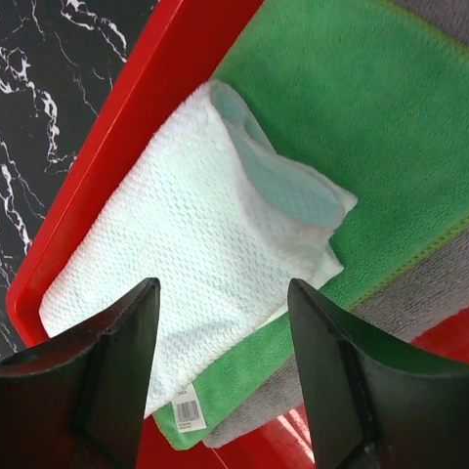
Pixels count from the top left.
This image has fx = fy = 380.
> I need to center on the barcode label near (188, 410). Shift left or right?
Left!
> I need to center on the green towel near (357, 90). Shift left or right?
Right!
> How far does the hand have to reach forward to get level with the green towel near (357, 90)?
The green towel near (357, 90): 0.083 meters.
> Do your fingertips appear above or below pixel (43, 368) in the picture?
In the picture, the fingertips are above pixel (43, 368).
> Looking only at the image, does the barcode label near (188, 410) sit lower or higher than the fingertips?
In the image, the barcode label near (188, 410) appears lower than the fingertips.
